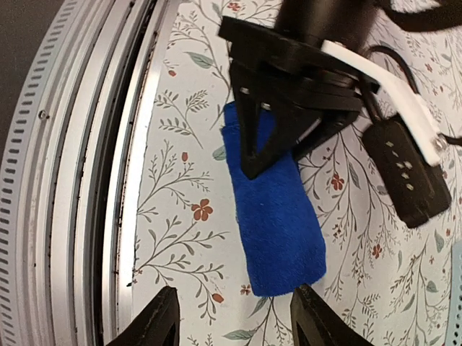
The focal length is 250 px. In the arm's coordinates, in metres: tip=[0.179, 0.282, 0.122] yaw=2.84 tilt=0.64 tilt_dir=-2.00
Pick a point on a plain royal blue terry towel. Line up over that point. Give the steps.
Plain royal blue terry towel: at (281, 236)
Going straight down, the gripper lands at: (222, 257)
Error right in the image ~ 0.036 m
Error up in the image ~ 0.020 m
Image right, in the arm's axes = (cos(yaw), sin(yaw)) = (cos(2.84), sin(2.84)) = (-0.955, 0.297)
Image up, in the arm's axes = (-sin(yaw), cos(yaw)) = (-0.297, -0.955)
Move = error right * image right + error up * image up = 0.036 * (-0.955, 0.297) + 0.020 * (-0.297, -0.955) = (-0.040, -0.008) m
New position = tip + move = (0.179, 0.282) + (-0.040, -0.008) = (0.139, 0.274) m
Distance to move = sqrt((-0.040)**2 + (-0.008)**2) = 0.041 m
Lined up to begin with (within 0.02 m)? 0.041 >= 0.02, so no
